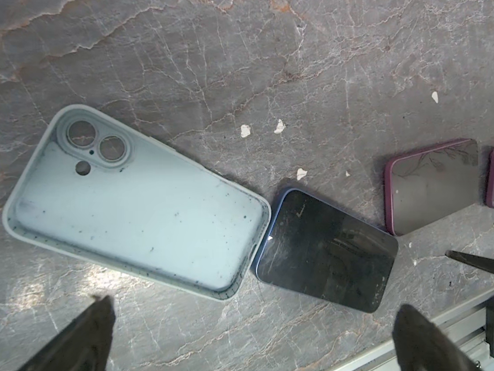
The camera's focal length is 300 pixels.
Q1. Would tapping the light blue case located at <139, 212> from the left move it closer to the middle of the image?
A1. Yes.

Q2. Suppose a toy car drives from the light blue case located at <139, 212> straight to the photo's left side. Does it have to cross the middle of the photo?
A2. No.

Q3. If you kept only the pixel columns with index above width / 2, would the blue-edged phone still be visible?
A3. Yes.

